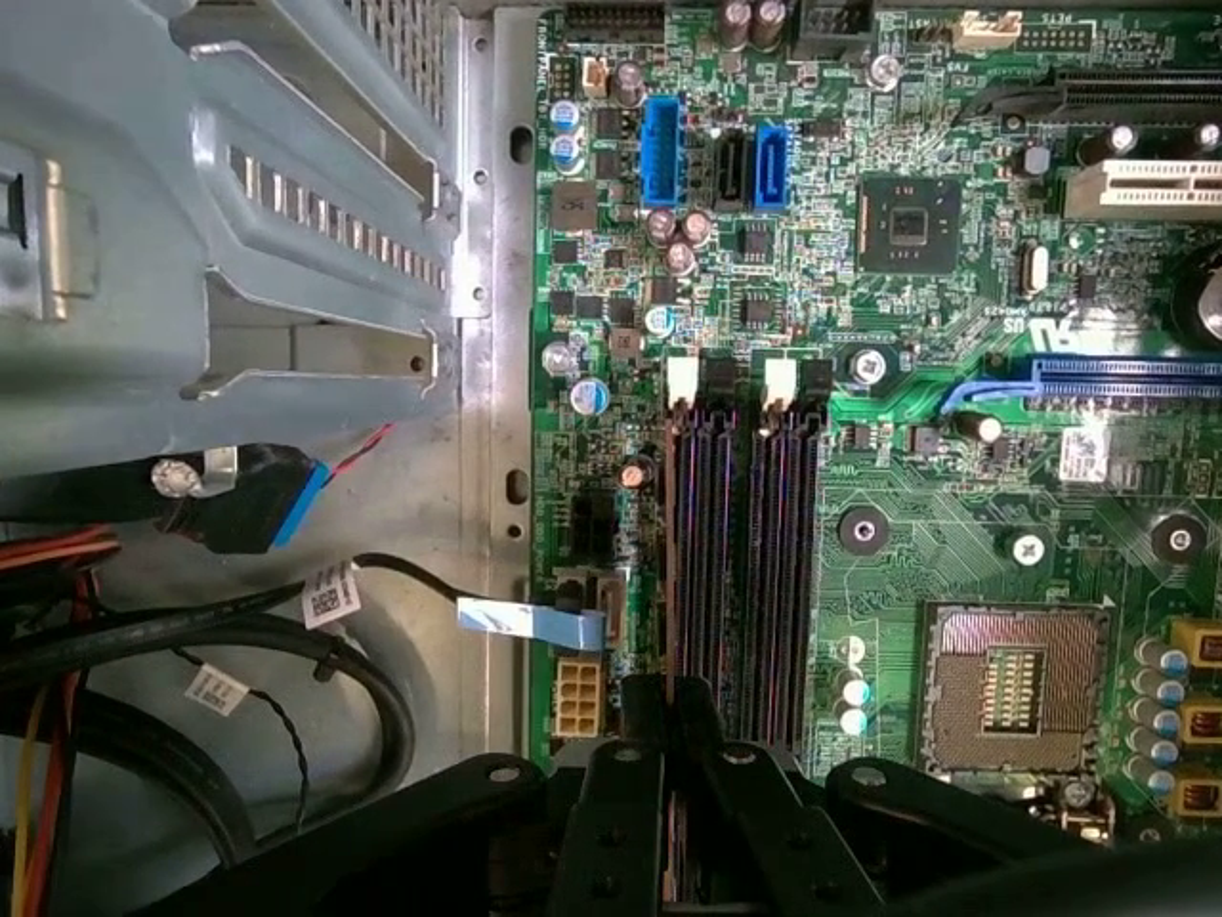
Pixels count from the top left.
How wide is the square metal CPU socket at (1012, 669) from the gripper's point of view in centimetres?
=> 4.3 centimetres
Say the depth of the green motherboard. Report lengths in centimetres.
=> 18.1 centimetres
Tell me the distance from the viewpoint to the square metal CPU socket at (1012, 669). Report lengths in centimetres.
=> 18.5 centimetres
